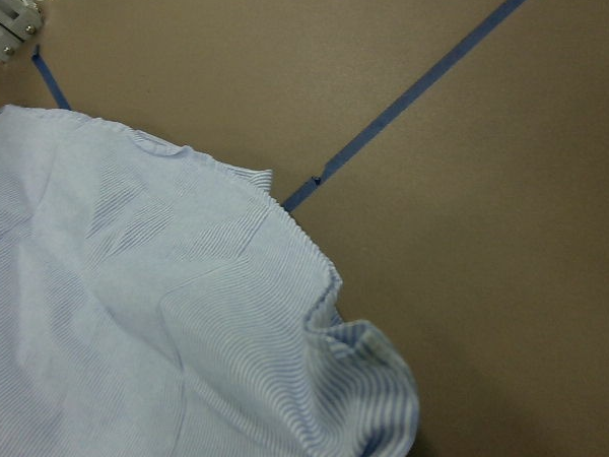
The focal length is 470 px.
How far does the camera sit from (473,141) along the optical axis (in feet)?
0.949

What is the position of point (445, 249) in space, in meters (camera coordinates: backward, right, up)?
(-0.273, 0.082, -0.012)

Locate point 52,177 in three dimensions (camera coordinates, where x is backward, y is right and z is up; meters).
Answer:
(-0.400, -0.213, 0.043)

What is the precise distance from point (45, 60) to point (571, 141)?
0.494 metres

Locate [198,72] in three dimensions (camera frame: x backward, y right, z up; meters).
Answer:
(-0.401, -0.090, 0.133)

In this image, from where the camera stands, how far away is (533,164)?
27.1 cm

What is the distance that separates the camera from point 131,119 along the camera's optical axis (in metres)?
0.412

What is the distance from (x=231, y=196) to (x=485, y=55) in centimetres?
19.3

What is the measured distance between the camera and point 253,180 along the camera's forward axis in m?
0.333

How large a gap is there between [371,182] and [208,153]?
0.137m

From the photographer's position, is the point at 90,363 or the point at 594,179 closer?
the point at 594,179

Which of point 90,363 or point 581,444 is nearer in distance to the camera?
point 581,444

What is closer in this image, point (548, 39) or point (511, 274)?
point (511, 274)

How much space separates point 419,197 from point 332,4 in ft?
0.601

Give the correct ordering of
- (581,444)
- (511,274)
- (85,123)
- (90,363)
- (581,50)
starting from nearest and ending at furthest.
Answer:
(581,444) < (511,274) < (581,50) < (90,363) < (85,123)

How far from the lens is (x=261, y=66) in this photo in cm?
37.6

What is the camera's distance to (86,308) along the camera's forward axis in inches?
12.80

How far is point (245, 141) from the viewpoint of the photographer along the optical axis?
1.168 feet

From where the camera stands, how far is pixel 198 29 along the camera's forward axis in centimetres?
41.8

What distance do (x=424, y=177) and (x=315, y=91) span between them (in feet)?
0.363

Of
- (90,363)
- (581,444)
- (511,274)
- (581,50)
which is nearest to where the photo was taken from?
(581,444)

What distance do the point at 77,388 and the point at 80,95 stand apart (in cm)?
27.9

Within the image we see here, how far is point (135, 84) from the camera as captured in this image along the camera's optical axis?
1.396ft
